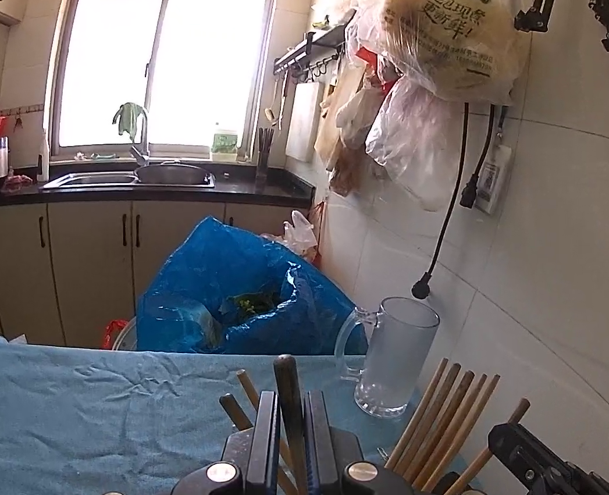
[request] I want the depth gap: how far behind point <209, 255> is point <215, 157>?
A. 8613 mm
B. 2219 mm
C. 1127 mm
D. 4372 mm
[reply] C. 1127 mm
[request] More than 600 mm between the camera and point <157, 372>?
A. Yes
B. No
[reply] B. No
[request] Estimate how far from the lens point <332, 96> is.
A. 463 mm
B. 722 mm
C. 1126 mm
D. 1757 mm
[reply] C. 1126 mm
